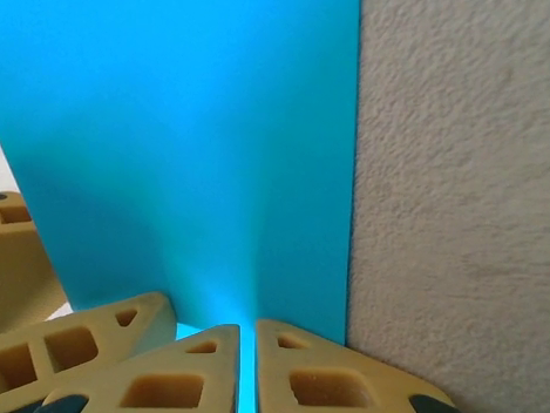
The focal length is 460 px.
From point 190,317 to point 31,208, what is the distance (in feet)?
0.172

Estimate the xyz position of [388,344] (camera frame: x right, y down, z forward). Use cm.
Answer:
(1.7, 2.1, 7.3)

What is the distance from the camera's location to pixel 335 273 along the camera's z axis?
7.2cm

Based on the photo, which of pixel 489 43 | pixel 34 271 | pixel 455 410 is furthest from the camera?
pixel 34 271

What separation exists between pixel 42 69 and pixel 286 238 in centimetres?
5.9

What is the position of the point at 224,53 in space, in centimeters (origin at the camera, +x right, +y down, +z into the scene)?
(-0.7, -2.1, 6.3)

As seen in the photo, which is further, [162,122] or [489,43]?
[162,122]

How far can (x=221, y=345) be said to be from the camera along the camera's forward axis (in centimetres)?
8.0

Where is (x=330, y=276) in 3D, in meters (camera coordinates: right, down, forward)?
(0.008, 0.011, 0.073)

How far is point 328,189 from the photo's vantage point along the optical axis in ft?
0.212

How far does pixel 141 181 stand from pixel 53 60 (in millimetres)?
29

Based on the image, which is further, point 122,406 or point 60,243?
point 60,243

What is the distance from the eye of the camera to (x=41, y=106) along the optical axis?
93 mm

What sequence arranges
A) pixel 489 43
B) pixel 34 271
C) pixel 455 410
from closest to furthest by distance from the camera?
pixel 489 43 → pixel 455 410 → pixel 34 271

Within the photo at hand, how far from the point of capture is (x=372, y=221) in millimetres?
63

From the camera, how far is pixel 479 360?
6.2 cm

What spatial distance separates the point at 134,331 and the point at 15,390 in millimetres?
25

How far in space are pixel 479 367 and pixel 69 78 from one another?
0.083m

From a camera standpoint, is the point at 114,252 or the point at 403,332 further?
the point at 114,252

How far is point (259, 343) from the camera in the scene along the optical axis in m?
0.083

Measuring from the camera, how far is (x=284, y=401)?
64 mm

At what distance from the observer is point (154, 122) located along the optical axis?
0.259 ft

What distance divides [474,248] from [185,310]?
0.236 ft
